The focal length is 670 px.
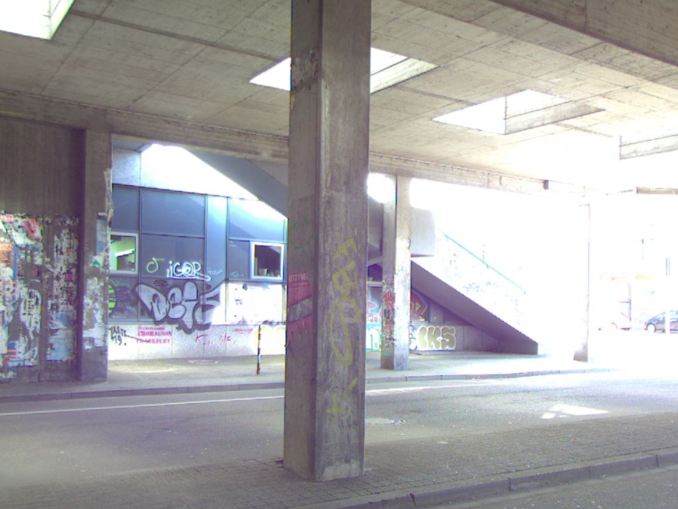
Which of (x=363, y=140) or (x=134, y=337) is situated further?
(x=134, y=337)

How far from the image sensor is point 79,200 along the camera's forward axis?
12.2m

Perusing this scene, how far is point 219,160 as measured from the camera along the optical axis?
15.5m

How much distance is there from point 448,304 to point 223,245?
7.70 metres

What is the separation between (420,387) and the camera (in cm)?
1211

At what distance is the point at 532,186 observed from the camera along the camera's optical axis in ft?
61.8

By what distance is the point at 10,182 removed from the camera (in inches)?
459

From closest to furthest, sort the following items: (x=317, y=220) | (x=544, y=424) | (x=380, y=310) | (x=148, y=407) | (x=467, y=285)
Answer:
(x=317, y=220) < (x=544, y=424) < (x=148, y=407) < (x=380, y=310) < (x=467, y=285)

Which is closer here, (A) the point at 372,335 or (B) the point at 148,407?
(B) the point at 148,407

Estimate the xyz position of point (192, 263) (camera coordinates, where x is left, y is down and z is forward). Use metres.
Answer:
(3.75, 0.22, 17.10)

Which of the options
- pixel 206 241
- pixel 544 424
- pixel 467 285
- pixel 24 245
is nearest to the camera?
pixel 544 424

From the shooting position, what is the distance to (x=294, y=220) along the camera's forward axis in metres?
5.44

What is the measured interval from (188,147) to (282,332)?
35.7 ft

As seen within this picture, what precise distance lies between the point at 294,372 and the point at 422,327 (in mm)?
16110

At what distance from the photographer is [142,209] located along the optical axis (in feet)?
53.9

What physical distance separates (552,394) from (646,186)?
427 inches

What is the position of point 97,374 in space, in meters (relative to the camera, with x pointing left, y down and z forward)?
(4.42, 2.11, 12.06)

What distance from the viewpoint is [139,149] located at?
16417mm

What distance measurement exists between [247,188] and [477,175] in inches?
233

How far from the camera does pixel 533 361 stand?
57.7 ft

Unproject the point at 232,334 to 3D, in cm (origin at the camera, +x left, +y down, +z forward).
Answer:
(282, 202, 1761)

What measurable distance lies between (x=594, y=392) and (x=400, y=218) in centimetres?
626

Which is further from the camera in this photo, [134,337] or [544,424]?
[134,337]
